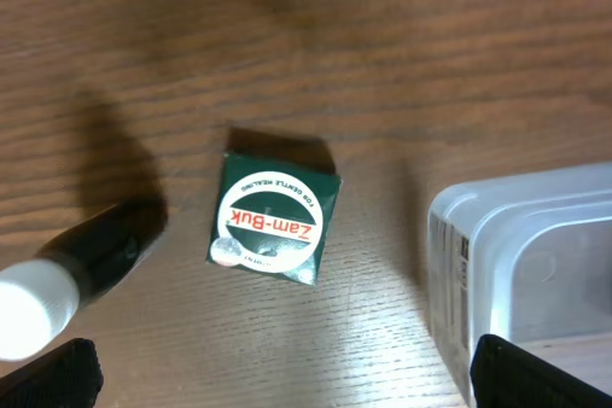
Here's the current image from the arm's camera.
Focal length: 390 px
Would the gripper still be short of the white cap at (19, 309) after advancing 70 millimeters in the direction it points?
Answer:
no
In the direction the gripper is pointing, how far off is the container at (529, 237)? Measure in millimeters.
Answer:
49 millimeters
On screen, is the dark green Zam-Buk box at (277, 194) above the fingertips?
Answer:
yes
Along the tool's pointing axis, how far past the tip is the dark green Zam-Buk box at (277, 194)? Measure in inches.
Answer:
4.7 inches
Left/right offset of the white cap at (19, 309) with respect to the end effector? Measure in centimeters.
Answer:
8.8 centimeters to the left
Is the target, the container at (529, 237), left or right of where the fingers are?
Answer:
right
